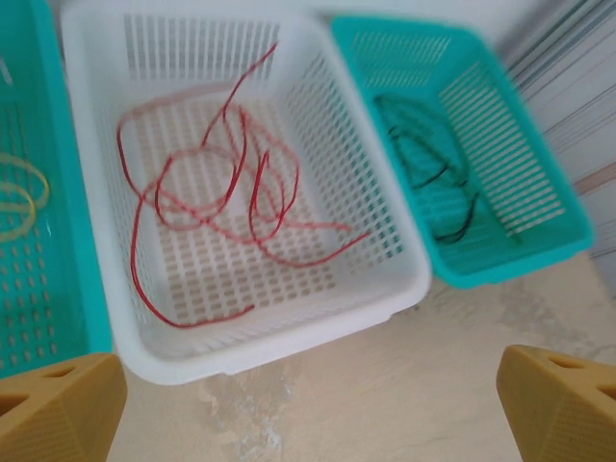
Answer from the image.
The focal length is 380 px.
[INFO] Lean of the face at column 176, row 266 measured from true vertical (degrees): 89
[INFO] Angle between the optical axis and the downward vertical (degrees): 30
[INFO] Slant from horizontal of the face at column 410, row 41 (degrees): 75
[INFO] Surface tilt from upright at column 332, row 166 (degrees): 16
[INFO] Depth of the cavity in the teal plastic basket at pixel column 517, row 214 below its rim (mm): 102
